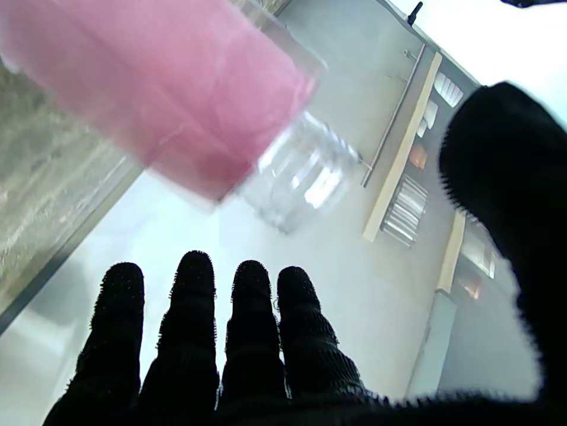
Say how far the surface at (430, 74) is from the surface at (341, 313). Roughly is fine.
The distance is about 74 cm.
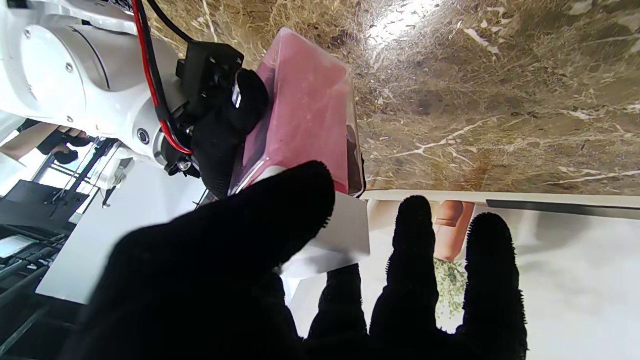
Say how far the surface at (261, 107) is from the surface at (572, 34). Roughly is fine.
The distance is about 26 cm.
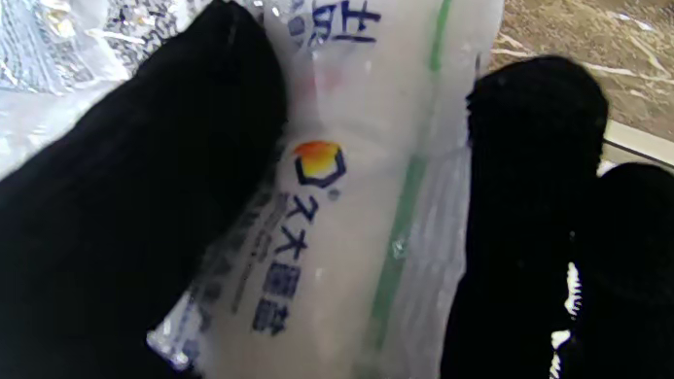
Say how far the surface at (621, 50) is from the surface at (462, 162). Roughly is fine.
The distance is about 33 cm.
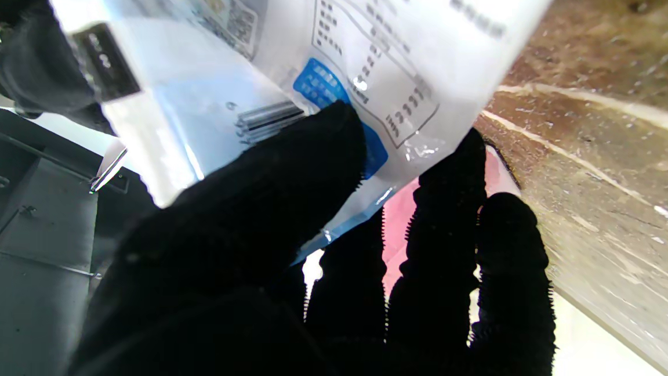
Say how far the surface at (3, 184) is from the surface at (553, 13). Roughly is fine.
The distance is about 414 cm.
